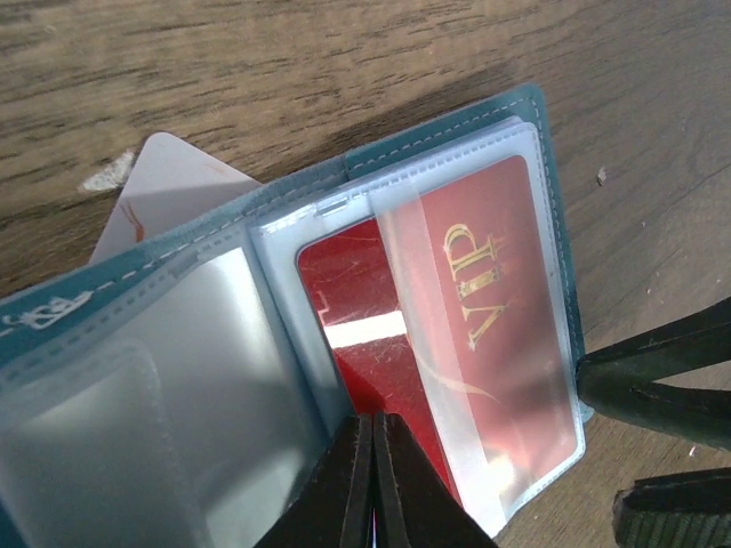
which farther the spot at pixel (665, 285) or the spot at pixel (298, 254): spot at pixel (665, 285)
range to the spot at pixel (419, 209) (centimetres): 9
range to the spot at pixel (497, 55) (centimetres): 11
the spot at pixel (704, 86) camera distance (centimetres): 18
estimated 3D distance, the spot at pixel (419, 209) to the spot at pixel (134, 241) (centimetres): 5
